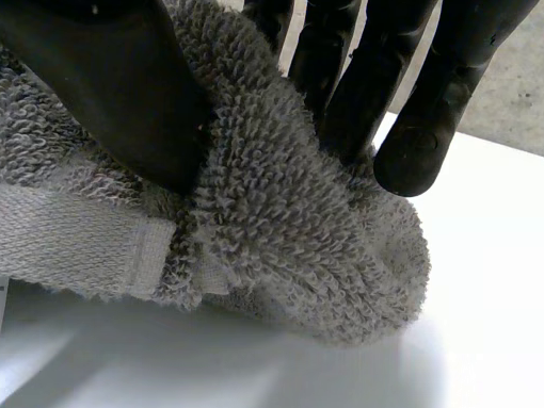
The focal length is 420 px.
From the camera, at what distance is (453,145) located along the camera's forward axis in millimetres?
575

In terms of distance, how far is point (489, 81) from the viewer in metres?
0.62

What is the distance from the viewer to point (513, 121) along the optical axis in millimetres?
616

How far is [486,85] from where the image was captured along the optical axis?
24.39 inches
